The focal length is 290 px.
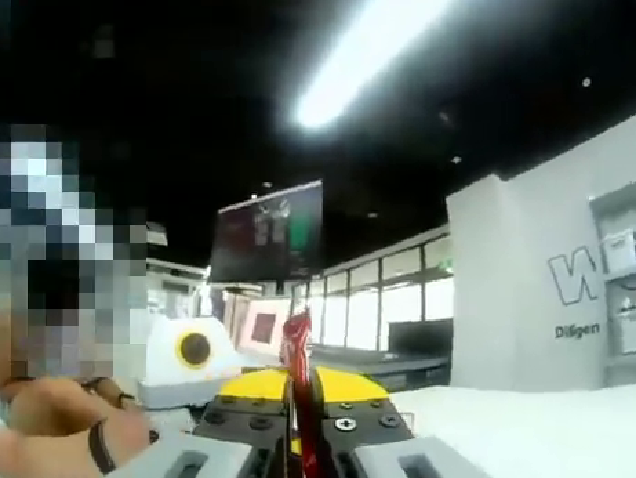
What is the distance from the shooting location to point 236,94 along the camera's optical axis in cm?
205.5

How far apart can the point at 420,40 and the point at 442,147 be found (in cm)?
114.0

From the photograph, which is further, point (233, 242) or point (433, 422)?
point (233, 242)

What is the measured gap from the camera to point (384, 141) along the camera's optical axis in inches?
97.30

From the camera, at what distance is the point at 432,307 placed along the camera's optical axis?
3.682m

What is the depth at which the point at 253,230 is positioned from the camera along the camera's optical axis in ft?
3.788

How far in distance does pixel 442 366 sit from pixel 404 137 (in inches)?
89.79

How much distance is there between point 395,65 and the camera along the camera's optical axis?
1718 mm

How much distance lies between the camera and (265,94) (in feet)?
6.752

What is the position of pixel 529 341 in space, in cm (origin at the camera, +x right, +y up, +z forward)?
(183.5, -89.8, 193.1)

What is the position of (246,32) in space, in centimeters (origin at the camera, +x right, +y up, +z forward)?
(-45.4, 135.3, 152.5)

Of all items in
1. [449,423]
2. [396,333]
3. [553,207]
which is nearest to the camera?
[449,423]

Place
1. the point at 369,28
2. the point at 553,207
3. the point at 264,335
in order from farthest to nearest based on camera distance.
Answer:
the point at 553,207
the point at 369,28
the point at 264,335

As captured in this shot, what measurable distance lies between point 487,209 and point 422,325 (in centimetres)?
172.3

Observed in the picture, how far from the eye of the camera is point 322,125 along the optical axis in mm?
2350

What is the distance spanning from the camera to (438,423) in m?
0.625

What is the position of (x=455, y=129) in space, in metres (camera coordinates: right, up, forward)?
(1.197, 0.928, 2.188)

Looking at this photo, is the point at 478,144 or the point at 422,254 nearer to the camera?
the point at 478,144

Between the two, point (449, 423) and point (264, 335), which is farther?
point (264, 335)

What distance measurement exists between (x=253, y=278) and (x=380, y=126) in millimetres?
1811

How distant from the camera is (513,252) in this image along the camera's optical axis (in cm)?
226.2

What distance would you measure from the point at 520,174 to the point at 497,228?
0.632m

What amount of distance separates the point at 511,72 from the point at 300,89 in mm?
1622
